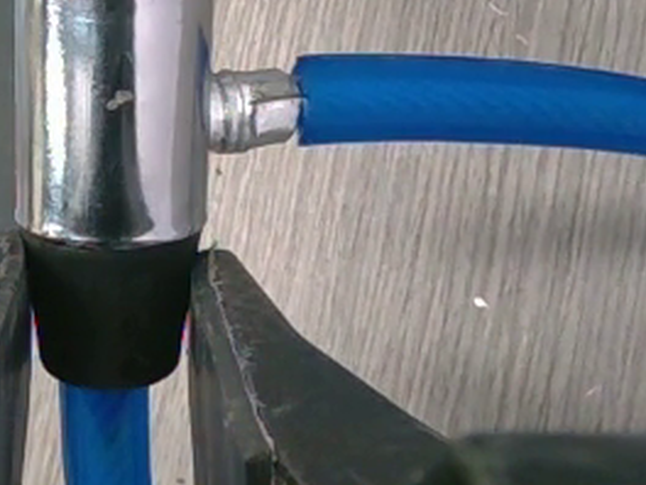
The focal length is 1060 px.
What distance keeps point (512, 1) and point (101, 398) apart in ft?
0.626

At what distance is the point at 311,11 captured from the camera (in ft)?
0.991

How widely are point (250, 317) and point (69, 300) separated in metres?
0.027

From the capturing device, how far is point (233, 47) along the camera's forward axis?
306 mm

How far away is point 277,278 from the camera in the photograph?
0.295m

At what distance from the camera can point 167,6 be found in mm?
118

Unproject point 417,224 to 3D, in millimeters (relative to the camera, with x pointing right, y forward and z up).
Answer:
(23, 289, 5)

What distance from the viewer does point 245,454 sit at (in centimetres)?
8.2

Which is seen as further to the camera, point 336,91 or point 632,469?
point 336,91

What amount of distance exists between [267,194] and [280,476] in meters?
0.229

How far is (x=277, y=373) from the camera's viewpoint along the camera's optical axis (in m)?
0.099

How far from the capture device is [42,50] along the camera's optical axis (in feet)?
0.388

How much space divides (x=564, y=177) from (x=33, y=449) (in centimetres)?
16.5

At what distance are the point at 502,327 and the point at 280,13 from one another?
10.6cm

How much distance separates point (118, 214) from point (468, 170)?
17.5 cm

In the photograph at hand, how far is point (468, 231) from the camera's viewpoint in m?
0.286

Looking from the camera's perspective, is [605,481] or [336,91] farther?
[336,91]

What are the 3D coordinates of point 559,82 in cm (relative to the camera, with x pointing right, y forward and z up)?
(3.2, 15.5, 2.3)

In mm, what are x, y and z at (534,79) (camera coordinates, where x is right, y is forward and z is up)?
(29, 154, 23)

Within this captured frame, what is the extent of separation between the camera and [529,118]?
15.4 cm
